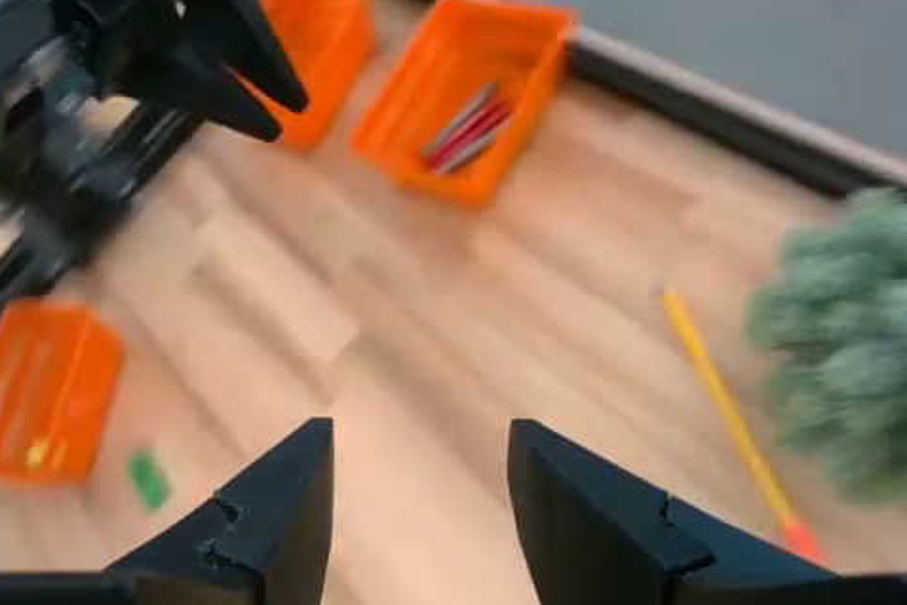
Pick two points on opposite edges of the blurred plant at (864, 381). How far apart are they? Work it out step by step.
Real size ≈ 14.2 cm
Opposite edges: (864, 193), (864, 501)
Apparent size = 501 − 193 = 308 px
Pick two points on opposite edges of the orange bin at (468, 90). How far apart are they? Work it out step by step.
Real size ≈ 12.0 cm
Opposite edges: (406, 50), (536, 130)
Apparent size = √((536 − 406)² + (130 − 50)²) = 153 px
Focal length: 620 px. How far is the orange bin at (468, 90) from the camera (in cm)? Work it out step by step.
Distance = focal length × real size / apparent size = 620 × 12.0 / 153 = 48.6 cm
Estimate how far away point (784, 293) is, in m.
0.283
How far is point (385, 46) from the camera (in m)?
0.567
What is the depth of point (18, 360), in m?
0.564
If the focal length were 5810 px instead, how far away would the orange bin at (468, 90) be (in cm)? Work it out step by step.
Distance = focal length × real size / apparent size = 5810 × 12.0 / 153 = 455.7 cm
